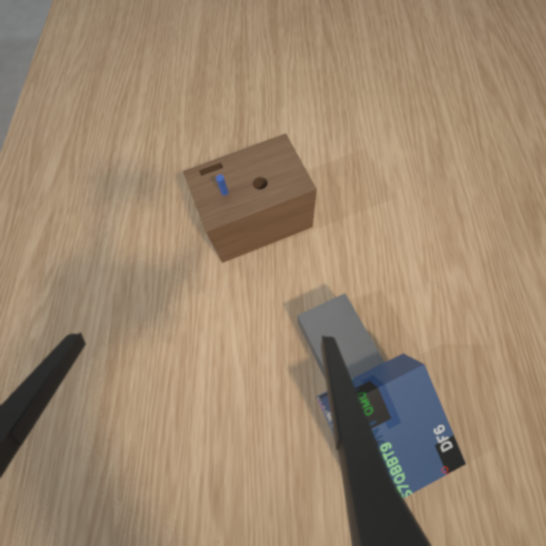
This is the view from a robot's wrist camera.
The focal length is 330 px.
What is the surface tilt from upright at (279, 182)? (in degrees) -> 90
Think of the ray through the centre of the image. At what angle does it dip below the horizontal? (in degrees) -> 69
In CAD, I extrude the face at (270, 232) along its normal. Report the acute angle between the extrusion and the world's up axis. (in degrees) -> 90
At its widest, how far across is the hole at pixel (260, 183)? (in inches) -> 0.6
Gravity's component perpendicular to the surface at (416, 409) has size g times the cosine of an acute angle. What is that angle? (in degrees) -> 24
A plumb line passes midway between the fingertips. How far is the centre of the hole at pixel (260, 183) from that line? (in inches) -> 6.7
